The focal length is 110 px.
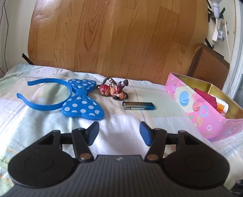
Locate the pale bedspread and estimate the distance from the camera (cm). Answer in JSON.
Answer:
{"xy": [121, 136], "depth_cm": 18.0}

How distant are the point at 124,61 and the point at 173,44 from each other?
0.21 m

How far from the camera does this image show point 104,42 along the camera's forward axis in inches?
14.06

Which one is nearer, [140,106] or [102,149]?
[102,149]

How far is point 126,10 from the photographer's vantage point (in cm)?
30.0

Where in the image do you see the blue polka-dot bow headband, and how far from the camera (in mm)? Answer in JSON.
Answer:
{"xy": [73, 97], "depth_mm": 219}

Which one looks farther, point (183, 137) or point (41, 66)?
point (41, 66)

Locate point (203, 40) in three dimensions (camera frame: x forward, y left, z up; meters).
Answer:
(0.360, -0.384, 0.263)

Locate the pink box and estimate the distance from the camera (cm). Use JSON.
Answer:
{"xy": [202, 109], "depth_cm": 22.7}

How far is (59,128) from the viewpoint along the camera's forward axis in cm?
16.0

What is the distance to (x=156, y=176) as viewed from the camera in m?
0.04

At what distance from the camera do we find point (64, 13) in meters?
0.28

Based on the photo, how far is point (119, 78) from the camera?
42.1 centimetres

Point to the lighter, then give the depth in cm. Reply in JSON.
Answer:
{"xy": [138, 105], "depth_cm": 26.3}

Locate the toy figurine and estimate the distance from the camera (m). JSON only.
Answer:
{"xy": [114, 90], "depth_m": 0.279}

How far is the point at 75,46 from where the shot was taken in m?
0.36

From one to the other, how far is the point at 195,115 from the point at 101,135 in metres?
0.24

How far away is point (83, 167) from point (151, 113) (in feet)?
0.75

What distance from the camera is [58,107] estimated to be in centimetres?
18.8

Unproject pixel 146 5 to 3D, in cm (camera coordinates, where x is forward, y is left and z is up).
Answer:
(28.9, -9.7, 32.5)

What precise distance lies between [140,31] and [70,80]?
28.5 centimetres

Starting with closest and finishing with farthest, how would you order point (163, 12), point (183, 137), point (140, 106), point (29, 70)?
point (183, 137) < point (140, 106) < point (163, 12) < point (29, 70)
